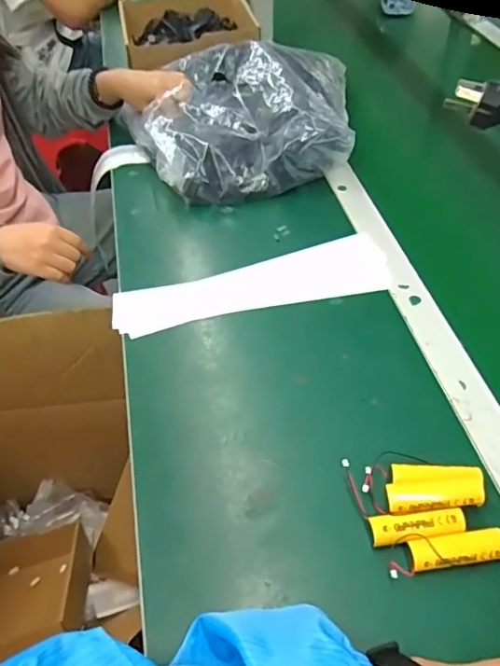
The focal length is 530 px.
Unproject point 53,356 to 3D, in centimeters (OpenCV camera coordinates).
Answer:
(-28.3, 3.4, 76.4)

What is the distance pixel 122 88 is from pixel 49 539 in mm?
832

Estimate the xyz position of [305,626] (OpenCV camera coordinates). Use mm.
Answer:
(35, 183, 330)

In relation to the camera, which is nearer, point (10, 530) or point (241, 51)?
point (241, 51)

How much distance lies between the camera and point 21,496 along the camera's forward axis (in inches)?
42.77

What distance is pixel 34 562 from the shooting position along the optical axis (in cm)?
101.2

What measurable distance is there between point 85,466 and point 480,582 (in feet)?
3.18

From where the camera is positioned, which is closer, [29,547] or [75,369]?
[75,369]

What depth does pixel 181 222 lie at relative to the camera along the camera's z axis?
0.72 m

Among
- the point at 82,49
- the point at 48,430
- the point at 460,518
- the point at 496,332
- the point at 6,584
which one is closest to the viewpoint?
the point at 460,518

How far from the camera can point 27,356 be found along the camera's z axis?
29.28 inches

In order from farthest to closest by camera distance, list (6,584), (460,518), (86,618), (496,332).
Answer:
1. (6,584)
2. (86,618)
3. (496,332)
4. (460,518)

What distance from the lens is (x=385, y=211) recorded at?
0.70 m

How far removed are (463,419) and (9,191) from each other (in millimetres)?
729

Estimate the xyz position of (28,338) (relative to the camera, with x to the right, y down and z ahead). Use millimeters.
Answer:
(-303, 7, 723)

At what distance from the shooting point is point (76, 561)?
94.3cm

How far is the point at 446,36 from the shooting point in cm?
113.8

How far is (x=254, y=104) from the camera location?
739 mm

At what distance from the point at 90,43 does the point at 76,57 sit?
0.168 ft

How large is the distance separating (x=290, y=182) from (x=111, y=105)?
1.151 ft

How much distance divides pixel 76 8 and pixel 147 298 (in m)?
0.98

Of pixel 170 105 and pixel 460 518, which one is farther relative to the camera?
pixel 170 105

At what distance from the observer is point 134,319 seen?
58.3 centimetres
